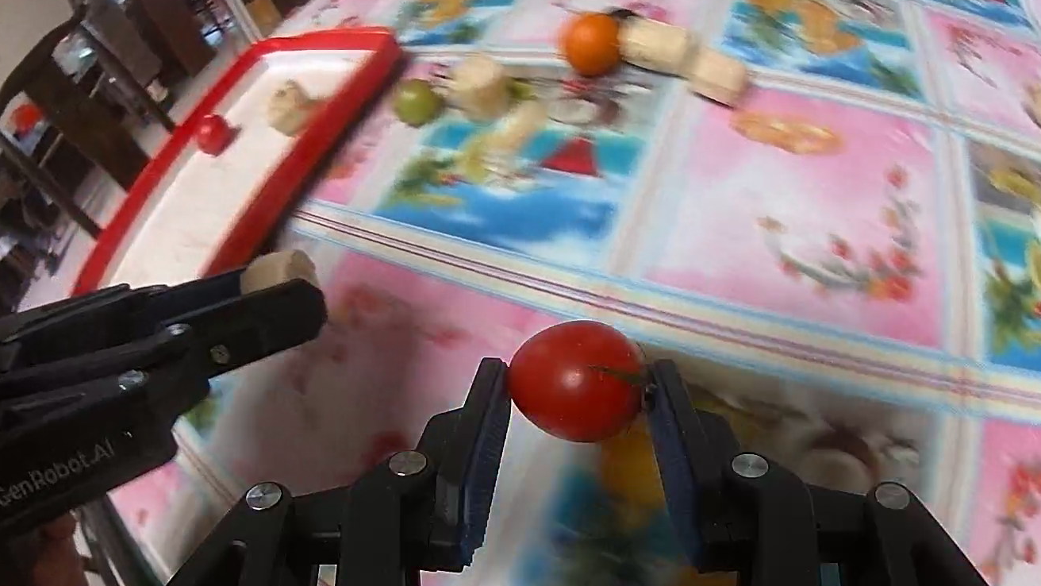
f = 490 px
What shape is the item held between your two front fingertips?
It is rounded, like a slightly squashed ball.

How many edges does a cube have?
Twelve edges

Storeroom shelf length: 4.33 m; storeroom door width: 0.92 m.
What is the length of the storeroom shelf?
The storeroom shelf is 4.33 m long.

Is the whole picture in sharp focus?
No, much of the tablecloth and background looks blurry.

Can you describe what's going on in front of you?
A black gripper is holding a shiny red tomato above a table with a colourful patterned cloth. Another black gripper on the left holds a small pale piece, near a white tray with a red rim. Further back on the table are an orange ball-shaped item, a green one and several pale chunks.

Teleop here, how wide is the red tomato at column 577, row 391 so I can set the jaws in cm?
About 3.3 cm.

